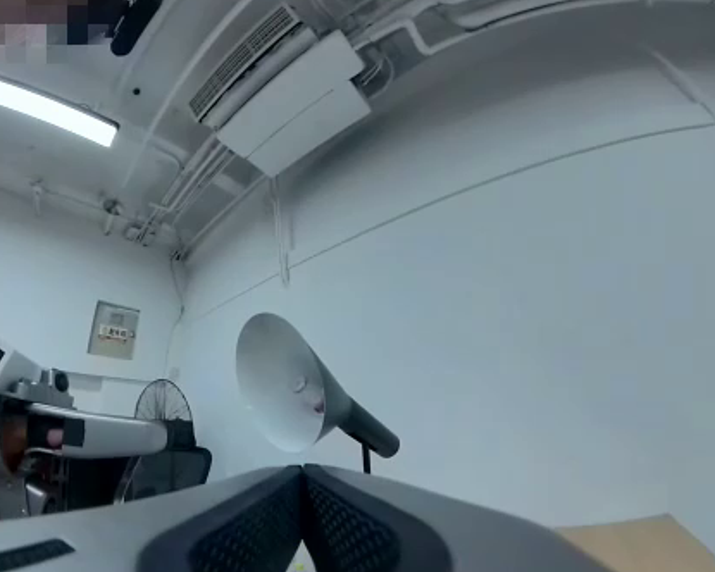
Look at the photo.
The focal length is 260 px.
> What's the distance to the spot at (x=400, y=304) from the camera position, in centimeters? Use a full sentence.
In camera coordinates, the spot at (x=400, y=304) has a depth of 116.7cm.
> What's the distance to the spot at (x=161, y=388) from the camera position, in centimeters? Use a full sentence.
In camera coordinates, the spot at (x=161, y=388) has a depth of 147.9cm.
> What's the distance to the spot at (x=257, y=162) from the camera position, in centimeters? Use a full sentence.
In camera coordinates, the spot at (x=257, y=162) has a depth of 168.9cm.
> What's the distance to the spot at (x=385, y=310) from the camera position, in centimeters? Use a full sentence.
In camera coordinates, the spot at (x=385, y=310) has a depth of 119.5cm.
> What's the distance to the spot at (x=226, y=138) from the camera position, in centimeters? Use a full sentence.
In camera coordinates, the spot at (x=226, y=138) has a depth of 148.2cm.
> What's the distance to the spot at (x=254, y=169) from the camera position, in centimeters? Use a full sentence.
In camera coordinates, the spot at (x=254, y=169) has a depth of 226.0cm.
